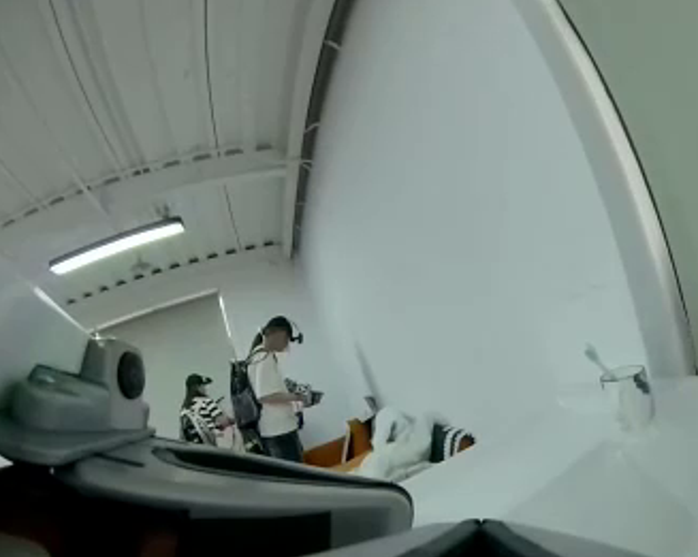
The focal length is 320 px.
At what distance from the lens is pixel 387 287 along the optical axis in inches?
64.28

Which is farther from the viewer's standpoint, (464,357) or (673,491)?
(464,357)

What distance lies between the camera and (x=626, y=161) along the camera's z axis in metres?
0.513

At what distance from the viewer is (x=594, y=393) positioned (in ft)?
1.582

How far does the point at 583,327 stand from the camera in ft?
1.718

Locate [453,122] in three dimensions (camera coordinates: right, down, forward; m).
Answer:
(0.267, -0.459, 0.898)

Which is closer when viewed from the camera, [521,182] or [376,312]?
[521,182]

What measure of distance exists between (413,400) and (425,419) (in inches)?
11.38

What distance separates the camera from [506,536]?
66mm

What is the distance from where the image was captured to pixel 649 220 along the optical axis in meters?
0.474

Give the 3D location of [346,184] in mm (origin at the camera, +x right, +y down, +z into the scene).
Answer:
(-26, -547, 1996)

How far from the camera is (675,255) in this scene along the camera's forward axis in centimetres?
43.4

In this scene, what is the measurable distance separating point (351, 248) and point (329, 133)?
0.793 m

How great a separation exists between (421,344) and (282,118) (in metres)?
2.150

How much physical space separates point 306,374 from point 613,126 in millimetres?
4054

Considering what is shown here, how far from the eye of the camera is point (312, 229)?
3319 mm

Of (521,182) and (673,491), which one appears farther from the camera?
(521,182)
